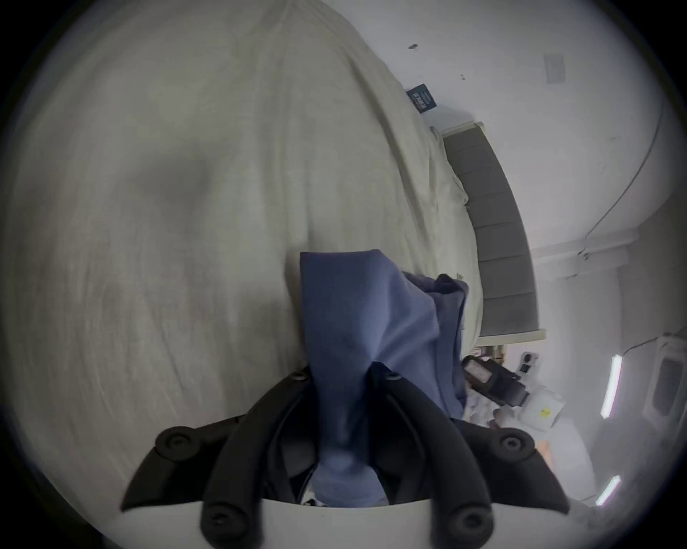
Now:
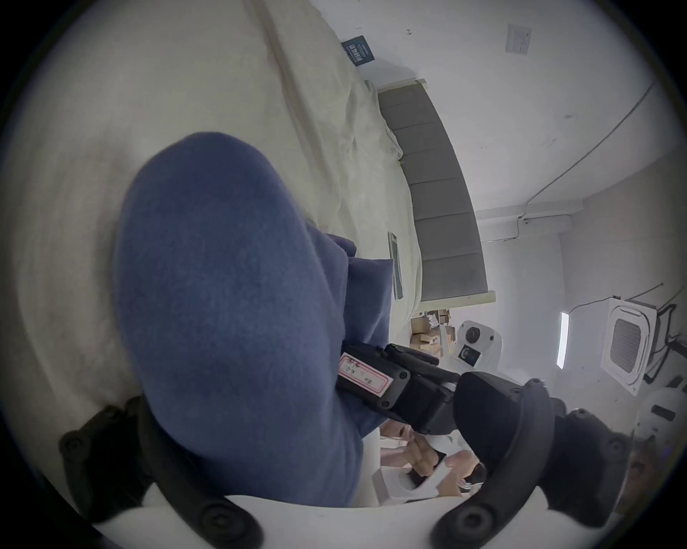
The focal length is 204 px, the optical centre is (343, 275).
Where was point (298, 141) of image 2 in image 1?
[412, 217]
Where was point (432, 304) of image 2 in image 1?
[488, 339]
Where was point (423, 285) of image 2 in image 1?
[482, 322]
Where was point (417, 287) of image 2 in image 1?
[477, 324]
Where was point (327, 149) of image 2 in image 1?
[424, 218]
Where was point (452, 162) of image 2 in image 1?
[511, 206]
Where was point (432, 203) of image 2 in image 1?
[493, 246]
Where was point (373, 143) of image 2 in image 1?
[446, 197]
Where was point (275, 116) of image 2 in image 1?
[403, 203]
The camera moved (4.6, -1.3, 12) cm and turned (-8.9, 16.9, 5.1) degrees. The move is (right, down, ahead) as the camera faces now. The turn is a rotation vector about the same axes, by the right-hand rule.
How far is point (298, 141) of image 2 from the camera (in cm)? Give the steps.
In image 1: (412, 217)
Lens distortion: too large to triangulate
Depth ≈ 14.6 cm
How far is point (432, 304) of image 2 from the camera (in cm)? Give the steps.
In image 1: (488, 339)
Lens distortion: too large to triangulate
Depth ≈ 76.9 cm
